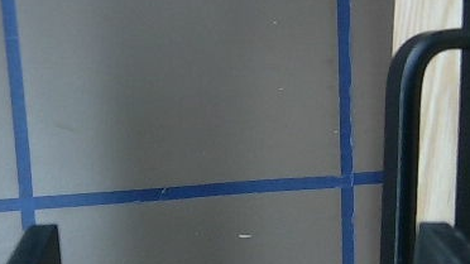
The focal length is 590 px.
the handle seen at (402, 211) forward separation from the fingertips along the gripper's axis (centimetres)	4
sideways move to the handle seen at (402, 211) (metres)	right by 0.06
